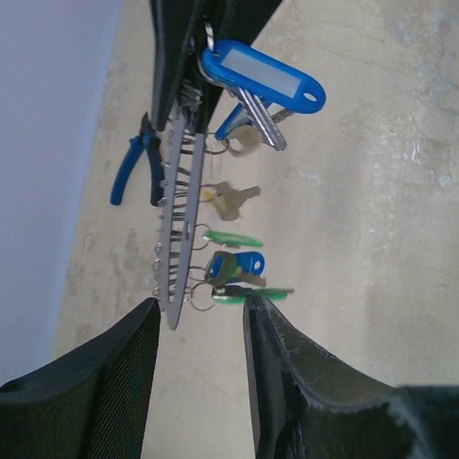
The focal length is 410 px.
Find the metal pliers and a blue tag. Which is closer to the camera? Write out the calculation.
Metal pliers: at (145, 142), depth ≈ 58.4 cm
Blue tag: at (238, 66), depth ≈ 15.4 cm
Comparison: 15.4 < 58.4
Closer to the camera: blue tag
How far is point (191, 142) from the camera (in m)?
0.20
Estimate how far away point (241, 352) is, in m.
0.42
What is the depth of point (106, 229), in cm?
65.4
